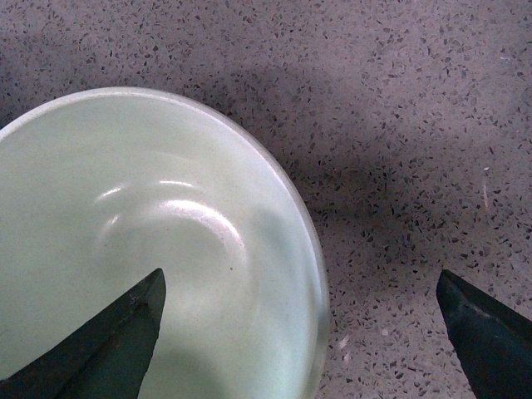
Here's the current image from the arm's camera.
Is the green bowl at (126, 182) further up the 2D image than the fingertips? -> Yes.
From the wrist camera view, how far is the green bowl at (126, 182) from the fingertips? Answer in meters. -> The straight-line distance between the gripper tips and the green bowl at (126, 182) is 0.085 m.
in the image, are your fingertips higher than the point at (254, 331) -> Yes.
